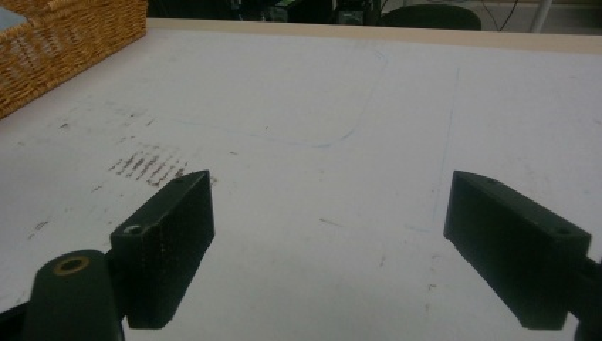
[request] please estimate depth for pixel (496, 108)
[reply] It's roughly 25.6 cm from the lens.
[request] Let me know the depth of pixel (84, 165).
[reply] About 27.4 cm.
[request] Looking at this photo, what's the depth of pixel (493, 36)?
[reply] It's about 37.5 cm away.
[request] Estimate the distance from the camera to pixel (332, 51).
[reply] The camera is 36.6 cm from pixel (332, 51).
[request] Is the distance from the camera to pixel (259, 168) smaller than the distance from the camera to pixel (301, 70)? (Y/N)
[reply] Y
[request] Between pixel (98, 97) and pixel (496, 108), what's the distance?
[reply] Just about 41.9 cm.
[request] Would you say pixel (98, 97) lies more than 20 cm from where the camera is? (Y/N)
[reply] Y
[request] Report the point-to-point distance between pixel (493, 36) and pixel (84, 165).
[reply] approx 46.9 cm
